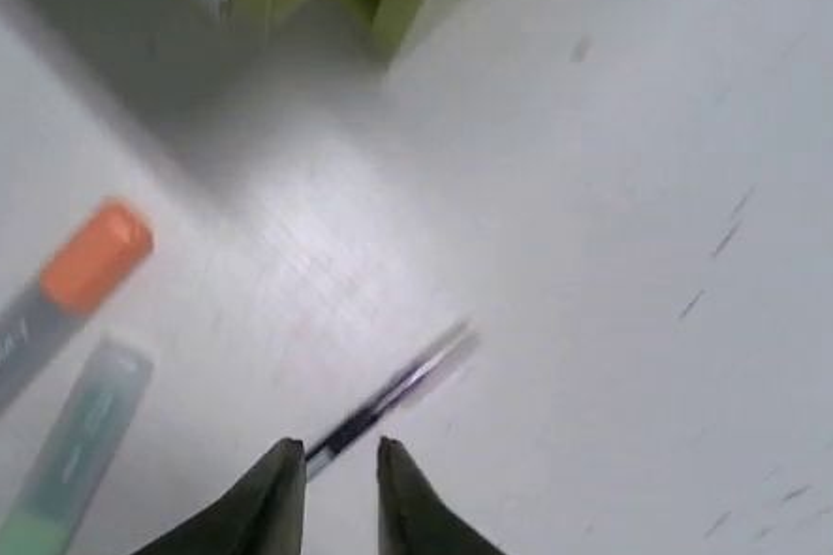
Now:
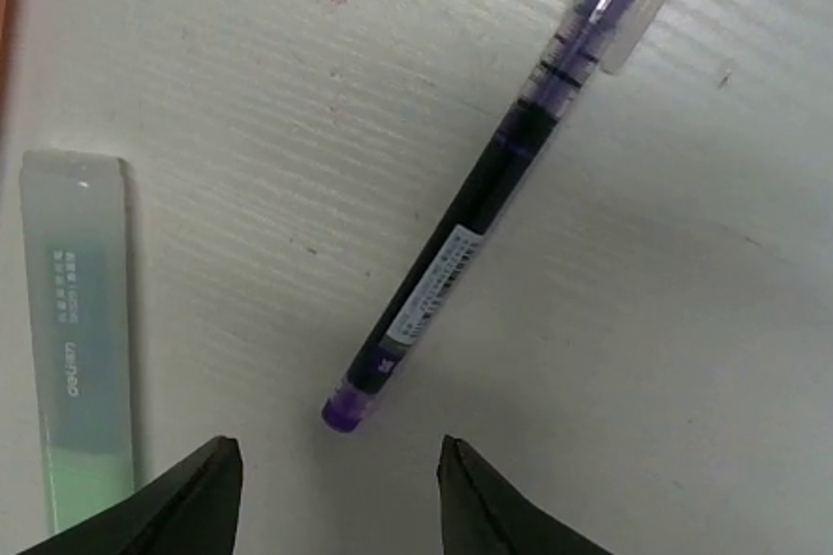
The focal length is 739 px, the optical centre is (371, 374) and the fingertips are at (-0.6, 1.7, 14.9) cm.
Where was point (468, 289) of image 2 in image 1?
[318, 485]
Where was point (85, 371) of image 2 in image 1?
[78, 467]
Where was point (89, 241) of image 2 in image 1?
[121, 394]
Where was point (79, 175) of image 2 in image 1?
[132, 361]
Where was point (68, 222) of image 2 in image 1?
[116, 381]
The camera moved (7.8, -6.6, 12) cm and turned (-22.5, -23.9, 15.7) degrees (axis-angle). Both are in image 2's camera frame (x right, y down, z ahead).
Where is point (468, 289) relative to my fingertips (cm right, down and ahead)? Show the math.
In image 1: (318, 485)
Lens distortion: small
With the camera's turn undone = (318, 485) rotated by (22.5, 23.9, -15.7) degrees = (632, 152)
Parallax in x = 632 - 468 = 164 px
Pixels from centre = 632 - 371 = 261 px
Depth = (focal length * move right - pixels from centre * move ahead) / parallax = (739 * 7.8 - 261 * 12) / 164 = (5764.2 - 3132) / 164 = 2632.2 / 164 = 16.0 cm
Right of the camera = (x - centre x) * depth / focal length = (468 - 371) * 16.0 / 739 = 2.1 cm
Down from the camera = (y - centre y) * depth / focal length = (289 - 374) * 16.0 / 739 = -1.8 cm
From the fingertips = (right, down, depth) - fingertips = (2.1, -1.8, 16.0) - (-0.6, 1.7, 14.9) = (2.7, -3.5, 1.1) cm
Between the fingers? no
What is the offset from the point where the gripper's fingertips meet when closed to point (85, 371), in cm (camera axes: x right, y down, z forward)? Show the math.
In image 1: (78, 467)
Lens distortion: small
With the camera's turn undone = (78, 467) rotated by (22.5, 23.9, -15.7) degrees = (393, 206)
Parallax in x = 393 - 85 = 308 px
Pixels from centre = 393 - 371 = 22 px
Depth = (focal length * move right - pixels from centre * move ahead) / parallax = (739 * 7.8 - 22 * 12) / 308 = (5764.2 - 264) / 308 = 5500.2 / 308 = 17.9 cm
Right of the camera = (x - centre x) * depth / focal length = (85 - 371) * 17.9 / 739 = -6.9 cm
Down from the camera = (y - centre y) * depth / focal length = (371 - 374) * 17.9 / 739 = -0.1 cm
From the fingertips = (right, down, depth) - fingertips = (-6.9, -0.1, 17.9) - (-0.6, 1.7, 14.9) = (-6.3, -1.8, 3.0) cm
Between the fingers? no
